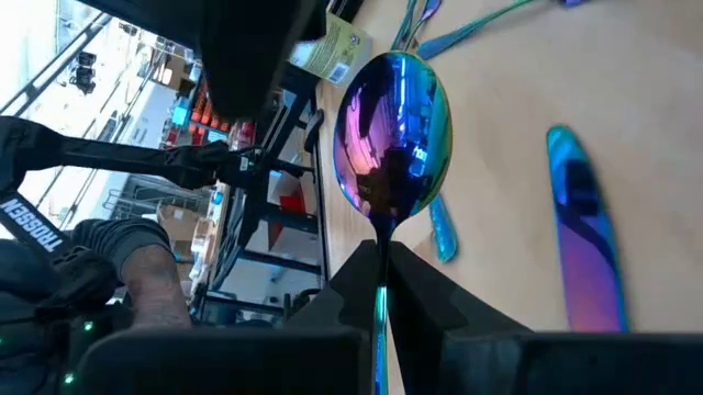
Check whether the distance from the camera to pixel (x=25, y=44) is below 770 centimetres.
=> Yes
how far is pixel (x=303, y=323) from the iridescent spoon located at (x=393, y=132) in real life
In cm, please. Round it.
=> 5 centimetres
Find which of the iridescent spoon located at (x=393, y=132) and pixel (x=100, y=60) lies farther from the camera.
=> Pixel (x=100, y=60)
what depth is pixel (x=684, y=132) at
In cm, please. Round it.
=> 12 centimetres
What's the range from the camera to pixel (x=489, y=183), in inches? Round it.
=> 8 inches
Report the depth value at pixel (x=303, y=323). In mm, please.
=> 59 millimetres
